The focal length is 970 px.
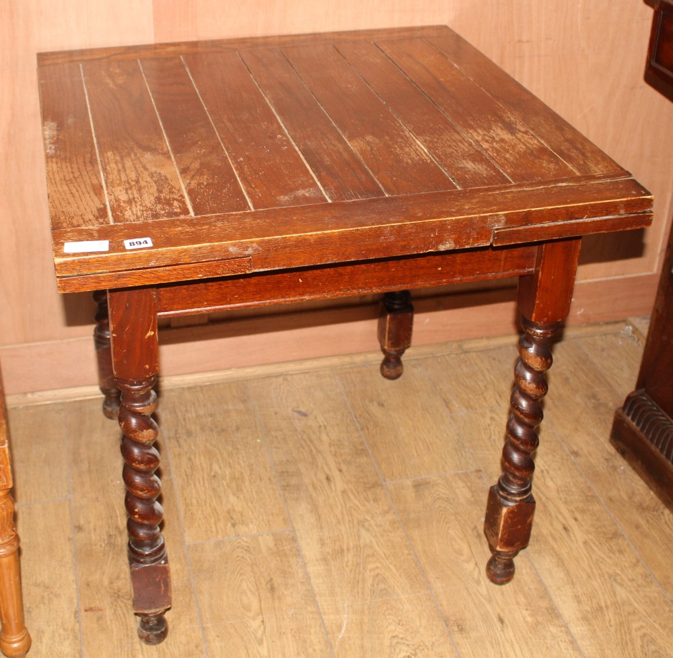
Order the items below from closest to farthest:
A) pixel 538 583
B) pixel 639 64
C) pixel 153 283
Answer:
pixel 153 283 < pixel 538 583 < pixel 639 64

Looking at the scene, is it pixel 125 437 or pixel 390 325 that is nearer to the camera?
pixel 125 437

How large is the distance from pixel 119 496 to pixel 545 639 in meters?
0.92

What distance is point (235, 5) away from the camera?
6.55ft

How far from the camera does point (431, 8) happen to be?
83.0 inches

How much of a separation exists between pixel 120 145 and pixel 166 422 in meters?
0.89

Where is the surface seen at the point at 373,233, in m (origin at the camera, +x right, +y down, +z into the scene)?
(0.05, -0.13, 1.36)

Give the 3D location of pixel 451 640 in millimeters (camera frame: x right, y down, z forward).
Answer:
(211, 568, 1772)

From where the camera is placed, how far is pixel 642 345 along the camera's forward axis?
8.52ft

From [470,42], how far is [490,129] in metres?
0.59

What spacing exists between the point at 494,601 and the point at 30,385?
1.20 metres

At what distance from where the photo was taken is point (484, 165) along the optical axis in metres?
1.53

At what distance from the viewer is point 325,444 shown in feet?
7.30

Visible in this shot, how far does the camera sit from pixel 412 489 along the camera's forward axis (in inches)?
83.0

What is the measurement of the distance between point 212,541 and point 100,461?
36 cm

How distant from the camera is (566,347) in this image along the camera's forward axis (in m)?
2.58

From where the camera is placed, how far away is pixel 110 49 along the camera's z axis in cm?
192

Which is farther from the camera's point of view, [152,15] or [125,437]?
[152,15]

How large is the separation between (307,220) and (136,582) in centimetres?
73

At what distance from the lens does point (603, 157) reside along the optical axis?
5.17 feet

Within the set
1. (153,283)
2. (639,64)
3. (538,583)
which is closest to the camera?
(153,283)

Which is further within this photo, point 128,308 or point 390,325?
point 390,325

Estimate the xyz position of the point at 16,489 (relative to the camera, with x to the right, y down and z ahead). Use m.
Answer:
(-0.69, 0.35, 2.08)
